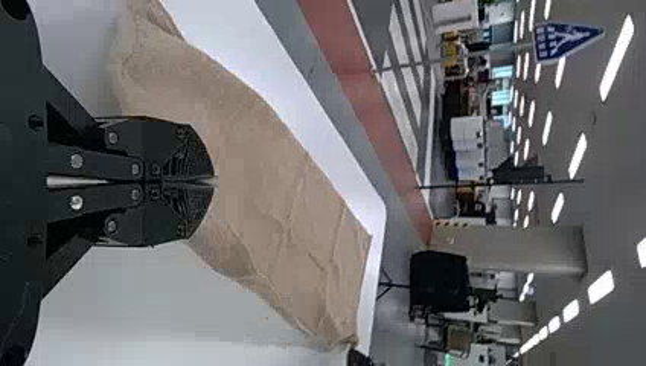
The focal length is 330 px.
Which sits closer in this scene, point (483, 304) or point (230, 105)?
point (230, 105)

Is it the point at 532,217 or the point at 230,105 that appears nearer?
the point at 230,105

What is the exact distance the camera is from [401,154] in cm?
483.2

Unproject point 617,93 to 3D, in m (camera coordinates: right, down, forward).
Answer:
(3.840, -1.145, 4.258)

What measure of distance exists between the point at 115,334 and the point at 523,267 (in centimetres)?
710.1

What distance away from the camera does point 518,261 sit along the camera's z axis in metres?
6.087

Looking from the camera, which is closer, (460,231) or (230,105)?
(230,105)

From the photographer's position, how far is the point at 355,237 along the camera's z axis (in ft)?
2.862

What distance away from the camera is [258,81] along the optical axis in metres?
0.520

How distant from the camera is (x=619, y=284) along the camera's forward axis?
4.396 metres

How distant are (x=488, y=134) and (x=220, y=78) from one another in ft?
31.027

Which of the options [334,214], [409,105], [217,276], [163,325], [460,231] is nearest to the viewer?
[163,325]

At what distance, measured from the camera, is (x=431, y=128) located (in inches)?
285.89

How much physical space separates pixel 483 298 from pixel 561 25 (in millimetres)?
4938

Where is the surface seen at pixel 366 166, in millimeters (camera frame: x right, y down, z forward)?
(453, -153, 3463)

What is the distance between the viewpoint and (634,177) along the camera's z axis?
3961 millimetres

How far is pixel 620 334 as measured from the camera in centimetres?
437.5

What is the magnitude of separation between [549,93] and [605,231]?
11.193 feet

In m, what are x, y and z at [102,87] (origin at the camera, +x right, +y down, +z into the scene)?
(-0.206, -0.088, 0.306)

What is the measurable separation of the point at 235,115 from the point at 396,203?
4222 millimetres

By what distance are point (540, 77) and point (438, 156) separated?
108.81 inches

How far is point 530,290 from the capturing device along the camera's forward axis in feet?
26.715

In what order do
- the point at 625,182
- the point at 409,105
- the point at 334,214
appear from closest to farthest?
the point at 334,214, the point at 625,182, the point at 409,105
